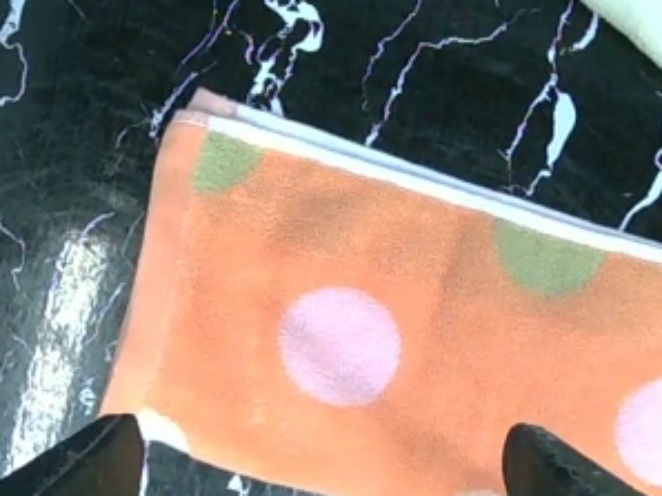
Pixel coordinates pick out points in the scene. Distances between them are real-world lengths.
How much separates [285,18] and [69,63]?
77 mm

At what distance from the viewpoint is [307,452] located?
12.45 inches

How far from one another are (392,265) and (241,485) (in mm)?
100

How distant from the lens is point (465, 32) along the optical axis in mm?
322

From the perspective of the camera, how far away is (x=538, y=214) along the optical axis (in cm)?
32.4

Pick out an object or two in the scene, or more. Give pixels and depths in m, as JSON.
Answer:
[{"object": "orange towel", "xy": [620, 437], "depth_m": 0.329}]

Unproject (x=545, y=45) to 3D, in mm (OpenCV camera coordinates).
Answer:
(79, -73, 325)

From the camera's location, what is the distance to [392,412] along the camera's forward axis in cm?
31.8

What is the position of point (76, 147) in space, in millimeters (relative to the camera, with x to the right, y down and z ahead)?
(-90, -35, 310)

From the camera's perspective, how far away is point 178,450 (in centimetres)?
31.8

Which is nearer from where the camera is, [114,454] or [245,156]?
[114,454]

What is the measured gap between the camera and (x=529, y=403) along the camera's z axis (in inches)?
12.74

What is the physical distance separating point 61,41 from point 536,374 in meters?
0.209

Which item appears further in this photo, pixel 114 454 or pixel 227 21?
pixel 227 21

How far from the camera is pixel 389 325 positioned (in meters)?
0.317

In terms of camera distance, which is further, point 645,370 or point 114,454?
point 645,370

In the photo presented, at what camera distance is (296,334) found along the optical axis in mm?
314

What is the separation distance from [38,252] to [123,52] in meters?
0.077
